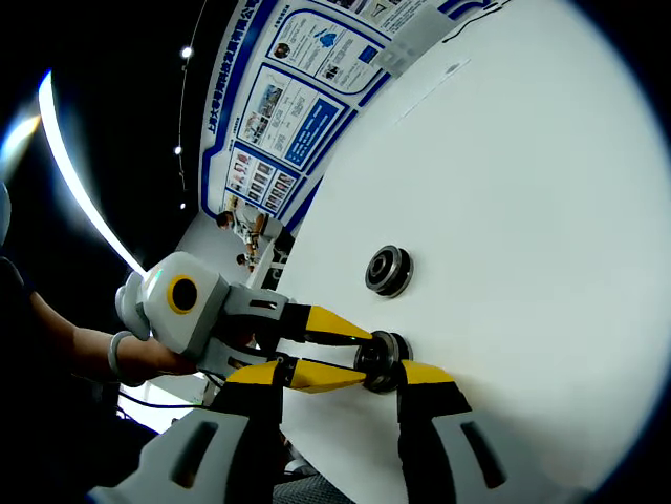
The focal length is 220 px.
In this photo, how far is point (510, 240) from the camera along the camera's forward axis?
10.3 cm

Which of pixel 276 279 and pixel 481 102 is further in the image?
pixel 276 279

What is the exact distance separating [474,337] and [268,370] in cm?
10.9

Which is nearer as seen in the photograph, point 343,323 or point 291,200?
point 343,323

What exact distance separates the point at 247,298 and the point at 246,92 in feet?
8.949

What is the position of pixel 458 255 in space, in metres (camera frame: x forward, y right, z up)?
(0.137, 0.081, 0.003)

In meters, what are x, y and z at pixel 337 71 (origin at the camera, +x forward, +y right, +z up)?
(1.562, -0.026, 1.788)

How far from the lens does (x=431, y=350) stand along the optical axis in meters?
0.121

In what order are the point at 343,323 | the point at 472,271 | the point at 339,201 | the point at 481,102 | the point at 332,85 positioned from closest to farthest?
the point at 472,271, the point at 343,323, the point at 481,102, the point at 339,201, the point at 332,85

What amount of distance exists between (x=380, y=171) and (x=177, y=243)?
4875 mm

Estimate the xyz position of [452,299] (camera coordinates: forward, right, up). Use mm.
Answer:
(126, 71, -25)

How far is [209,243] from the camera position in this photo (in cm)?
400.3

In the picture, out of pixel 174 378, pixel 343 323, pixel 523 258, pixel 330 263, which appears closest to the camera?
pixel 523 258

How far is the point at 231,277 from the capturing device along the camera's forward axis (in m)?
4.022

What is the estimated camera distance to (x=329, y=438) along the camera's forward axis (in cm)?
14.8

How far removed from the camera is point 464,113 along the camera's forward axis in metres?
0.192

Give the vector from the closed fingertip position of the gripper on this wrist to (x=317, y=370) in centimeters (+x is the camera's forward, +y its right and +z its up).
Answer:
(0.2, -1.8, -0.8)

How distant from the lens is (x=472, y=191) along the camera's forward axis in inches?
5.79

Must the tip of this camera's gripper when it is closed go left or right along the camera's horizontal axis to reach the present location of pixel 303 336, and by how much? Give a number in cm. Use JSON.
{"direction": "left", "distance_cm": 3.1}

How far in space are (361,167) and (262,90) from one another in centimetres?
230.0

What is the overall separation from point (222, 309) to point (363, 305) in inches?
5.11

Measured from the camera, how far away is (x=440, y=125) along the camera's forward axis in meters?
0.234

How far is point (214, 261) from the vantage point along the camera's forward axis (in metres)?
3.962

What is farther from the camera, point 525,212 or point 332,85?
point 332,85

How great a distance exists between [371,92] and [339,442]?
2398mm

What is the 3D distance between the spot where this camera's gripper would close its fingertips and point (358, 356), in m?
0.027

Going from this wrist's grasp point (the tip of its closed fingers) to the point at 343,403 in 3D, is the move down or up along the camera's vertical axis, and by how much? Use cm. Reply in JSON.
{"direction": "down", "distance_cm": 6.2}
